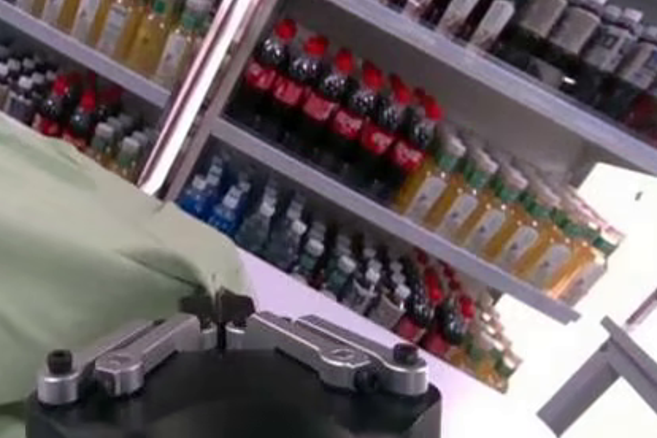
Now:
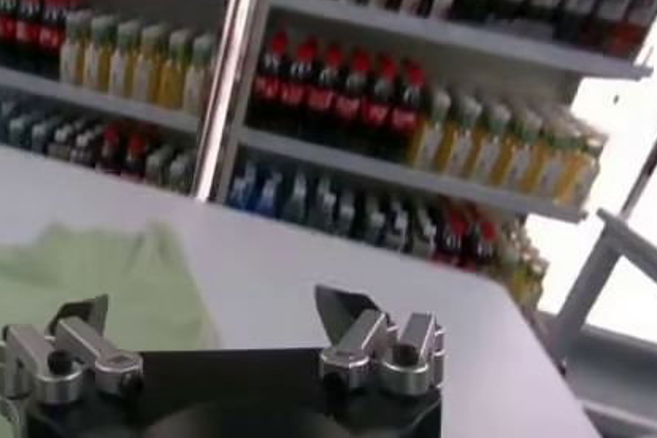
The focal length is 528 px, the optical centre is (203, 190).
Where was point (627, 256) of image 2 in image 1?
[628, 378]
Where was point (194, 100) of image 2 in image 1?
[171, 69]
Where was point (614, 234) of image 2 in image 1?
[619, 349]
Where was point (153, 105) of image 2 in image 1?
[120, 63]
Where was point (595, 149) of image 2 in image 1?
[609, 247]
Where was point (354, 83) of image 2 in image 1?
[361, 100]
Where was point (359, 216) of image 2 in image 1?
[327, 255]
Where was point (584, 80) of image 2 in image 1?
[599, 165]
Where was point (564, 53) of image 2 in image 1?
[608, 127]
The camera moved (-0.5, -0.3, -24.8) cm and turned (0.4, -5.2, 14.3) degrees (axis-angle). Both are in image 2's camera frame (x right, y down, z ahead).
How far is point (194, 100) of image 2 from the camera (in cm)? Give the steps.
Same point in image 1: (171, 69)
Lens distortion: small
Corrected for the turn = (171, 69) rotated by (-0.4, 5.2, -14.3) degrees = (190, 79)
Shift in y = 79 − 100 = -21 px
Pixels from centre = 79 − 190 = -111 px
Depth = (focal length × move down − pixels from centre × move ahead) / shift = (528 × (-0.3) − (-111) × (-24.8)) / (-21) = (-158.4 − 2752.8) / (-21) = -2911.2 / (-21) = 138.6 cm
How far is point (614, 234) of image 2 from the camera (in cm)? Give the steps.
Same point in image 1: (619, 349)
Lens distortion: small
Corrected for the turn = (619, 349) rotated by (-0.4, 5.2, -14.3) degrees = (734, 243)
Shift in x = 734 − 614 = 120 px
Pixels from centre = 734 − 203 = 531 px
Depth = (focal length × move right − pixels from centre × move ahead) / shift = (528 × (-0.5) − 531 × (-24.8)) / 120 = (-264 − (-13168.8)) / 120 = 12904.8 / 120 = 107.5 cm
